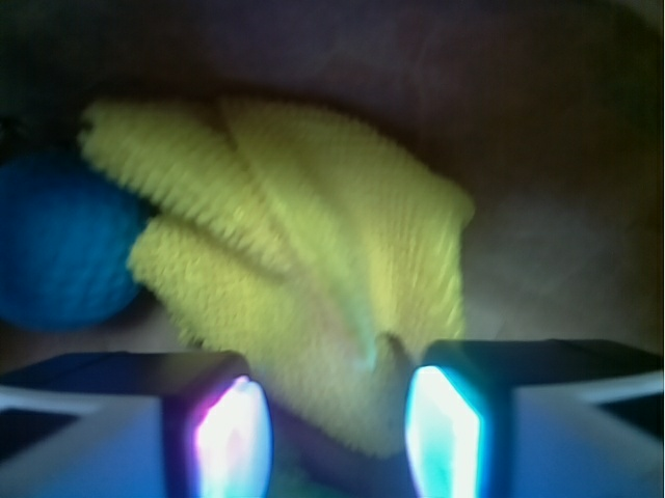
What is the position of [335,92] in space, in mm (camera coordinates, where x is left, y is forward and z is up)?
(-4, 65, 31)

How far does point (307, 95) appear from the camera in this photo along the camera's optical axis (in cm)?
6.6

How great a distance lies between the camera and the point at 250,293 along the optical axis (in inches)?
2.73

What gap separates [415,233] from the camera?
0.222 ft

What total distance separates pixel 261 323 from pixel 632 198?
0.083m

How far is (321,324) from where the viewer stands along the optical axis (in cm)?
6.6

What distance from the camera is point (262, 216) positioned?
5.7 centimetres

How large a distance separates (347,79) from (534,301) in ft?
0.255

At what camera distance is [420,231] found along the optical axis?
67 millimetres

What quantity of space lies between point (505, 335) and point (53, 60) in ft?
0.412

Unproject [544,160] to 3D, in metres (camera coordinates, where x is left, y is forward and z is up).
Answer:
(-0.048, 0.069, 0.020)

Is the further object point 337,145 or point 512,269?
point 512,269

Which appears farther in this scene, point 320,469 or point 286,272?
point 320,469

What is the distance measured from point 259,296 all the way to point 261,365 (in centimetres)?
1.5

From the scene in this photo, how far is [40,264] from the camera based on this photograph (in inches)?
2.47

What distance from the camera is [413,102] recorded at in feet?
0.212

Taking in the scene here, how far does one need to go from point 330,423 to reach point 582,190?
2.93 inches

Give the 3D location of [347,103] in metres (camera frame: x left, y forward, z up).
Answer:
(-0.006, 0.067, 0.030)

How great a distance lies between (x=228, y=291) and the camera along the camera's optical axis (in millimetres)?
70

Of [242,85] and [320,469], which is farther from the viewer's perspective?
[320,469]

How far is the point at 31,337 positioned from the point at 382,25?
117mm
